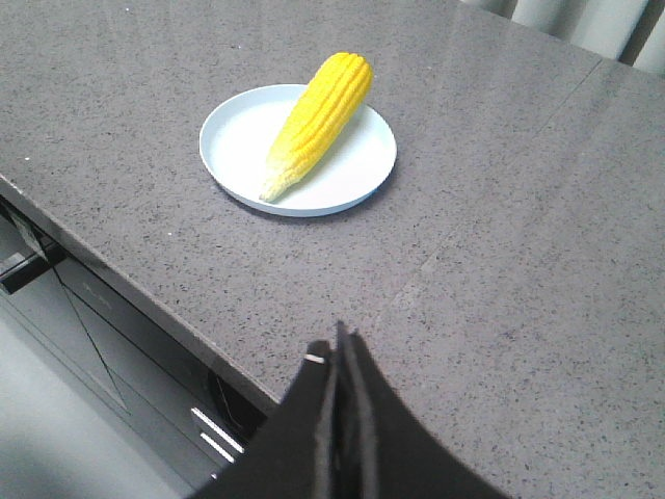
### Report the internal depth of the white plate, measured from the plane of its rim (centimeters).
approx. 1.7 centimetres

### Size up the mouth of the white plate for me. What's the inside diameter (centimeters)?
approx. 17.2 centimetres

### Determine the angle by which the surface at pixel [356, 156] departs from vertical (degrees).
approx. 84°

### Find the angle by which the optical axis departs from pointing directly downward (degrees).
approx. 39°

